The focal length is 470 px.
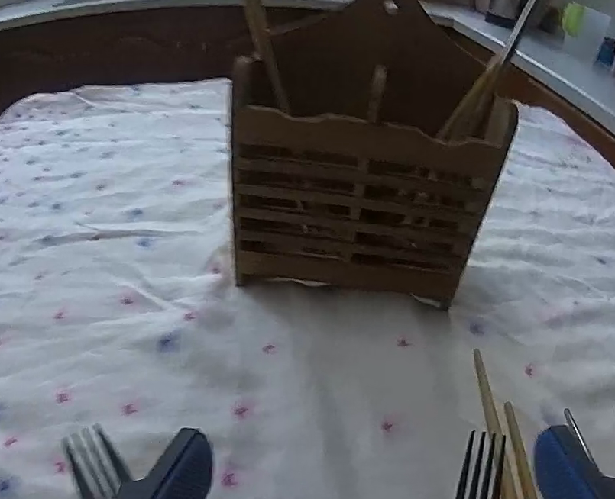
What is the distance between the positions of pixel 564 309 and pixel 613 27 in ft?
4.578

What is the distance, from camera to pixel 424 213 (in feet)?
0.837

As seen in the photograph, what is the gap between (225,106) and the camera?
520 mm

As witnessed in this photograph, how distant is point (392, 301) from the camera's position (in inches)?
11.42

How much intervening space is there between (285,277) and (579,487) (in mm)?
231

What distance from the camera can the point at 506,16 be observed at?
1.226 metres

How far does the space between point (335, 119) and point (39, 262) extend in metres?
0.227

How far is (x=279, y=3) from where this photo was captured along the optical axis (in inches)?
44.84

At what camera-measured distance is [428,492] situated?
0.190m

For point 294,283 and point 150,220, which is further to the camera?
point 150,220

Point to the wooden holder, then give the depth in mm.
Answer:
[368,196], 254 mm

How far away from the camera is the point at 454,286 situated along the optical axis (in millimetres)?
285

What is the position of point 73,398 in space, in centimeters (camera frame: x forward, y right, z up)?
(21.5, -12.5, -7.3)

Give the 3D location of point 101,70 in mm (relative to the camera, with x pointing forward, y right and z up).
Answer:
(1172, -589, 512)

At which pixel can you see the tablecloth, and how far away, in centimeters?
[63,257], 30.2 centimeters

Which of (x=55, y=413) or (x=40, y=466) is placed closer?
(x=40, y=466)

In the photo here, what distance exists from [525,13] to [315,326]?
0.740 feet

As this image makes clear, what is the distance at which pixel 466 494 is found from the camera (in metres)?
0.188

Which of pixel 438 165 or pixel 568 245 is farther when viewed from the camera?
pixel 568 245
